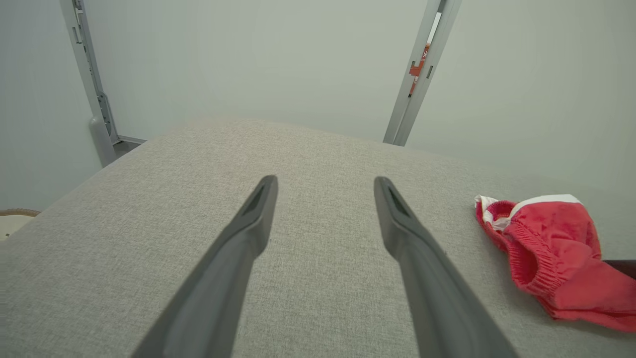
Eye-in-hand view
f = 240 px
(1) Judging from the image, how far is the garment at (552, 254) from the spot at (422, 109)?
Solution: 24.0 inches.
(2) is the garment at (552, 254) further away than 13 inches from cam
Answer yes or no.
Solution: No.
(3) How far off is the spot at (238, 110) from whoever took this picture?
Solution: 31.4 inches.
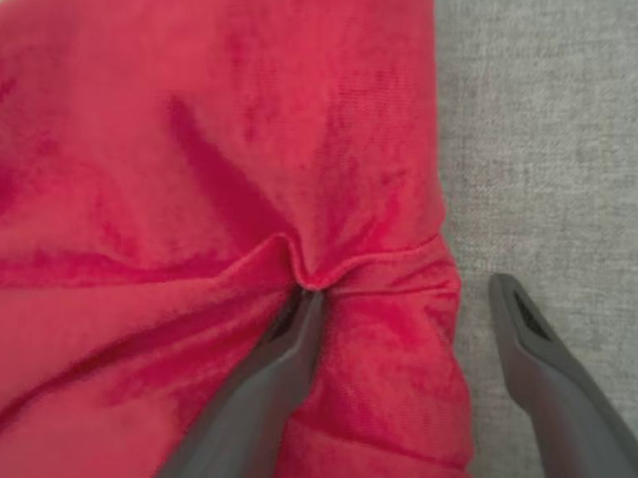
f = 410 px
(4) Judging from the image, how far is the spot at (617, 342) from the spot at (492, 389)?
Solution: 1.2 inches.
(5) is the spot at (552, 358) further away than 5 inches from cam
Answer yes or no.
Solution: No.
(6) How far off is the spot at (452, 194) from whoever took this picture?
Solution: 3.9 inches.
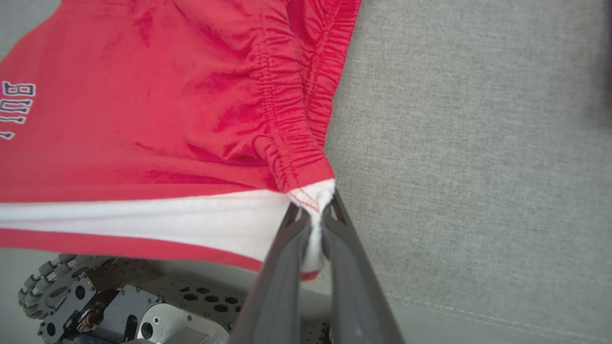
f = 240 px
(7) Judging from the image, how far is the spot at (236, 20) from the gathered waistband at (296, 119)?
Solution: 2.7 inches.
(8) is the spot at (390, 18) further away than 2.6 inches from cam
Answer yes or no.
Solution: Yes.
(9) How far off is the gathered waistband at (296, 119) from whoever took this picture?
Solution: 4.6 inches.
